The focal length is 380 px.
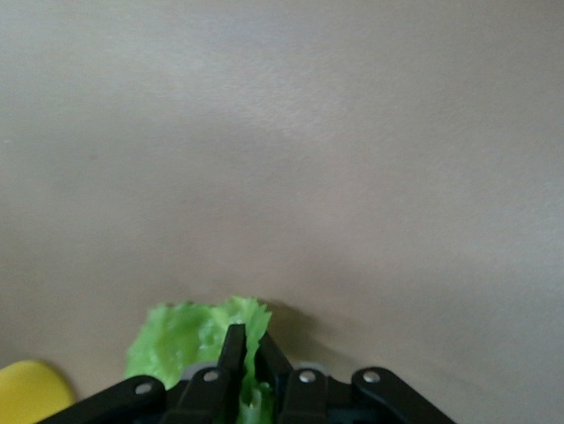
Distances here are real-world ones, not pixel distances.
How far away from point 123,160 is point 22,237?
69 millimetres

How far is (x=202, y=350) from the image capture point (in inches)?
5.84

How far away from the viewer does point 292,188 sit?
16.0cm

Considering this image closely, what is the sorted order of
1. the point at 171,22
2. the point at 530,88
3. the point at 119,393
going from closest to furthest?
the point at 119,393 < the point at 530,88 < the point at 171,22

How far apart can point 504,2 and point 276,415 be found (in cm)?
15.9

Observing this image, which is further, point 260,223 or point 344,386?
point 260,223

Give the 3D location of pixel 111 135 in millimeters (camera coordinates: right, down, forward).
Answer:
(-80, -36, 178)

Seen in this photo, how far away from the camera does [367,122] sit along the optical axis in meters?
0.153

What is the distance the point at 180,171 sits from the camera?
0.560 feet

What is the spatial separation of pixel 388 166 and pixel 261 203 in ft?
0.177

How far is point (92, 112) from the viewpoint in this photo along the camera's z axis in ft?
0.588

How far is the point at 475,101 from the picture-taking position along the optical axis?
0.144 m

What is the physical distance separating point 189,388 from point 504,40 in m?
0.161

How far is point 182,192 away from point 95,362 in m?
0.095

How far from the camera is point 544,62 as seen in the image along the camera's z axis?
0.139m

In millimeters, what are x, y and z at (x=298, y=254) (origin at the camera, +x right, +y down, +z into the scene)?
(7, 18, 160)

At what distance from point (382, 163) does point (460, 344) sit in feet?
0.251

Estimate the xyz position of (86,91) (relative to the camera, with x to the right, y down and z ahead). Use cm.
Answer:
(-9.3, -5.7, 17.9)

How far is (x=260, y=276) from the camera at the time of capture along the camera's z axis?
0.539 feet

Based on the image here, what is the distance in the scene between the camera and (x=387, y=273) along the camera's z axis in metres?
0.153

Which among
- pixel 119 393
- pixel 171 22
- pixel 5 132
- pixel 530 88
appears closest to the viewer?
pixel 119 393

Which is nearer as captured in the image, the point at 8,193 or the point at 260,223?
the point at 260,223

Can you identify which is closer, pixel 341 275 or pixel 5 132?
pixel 341 275
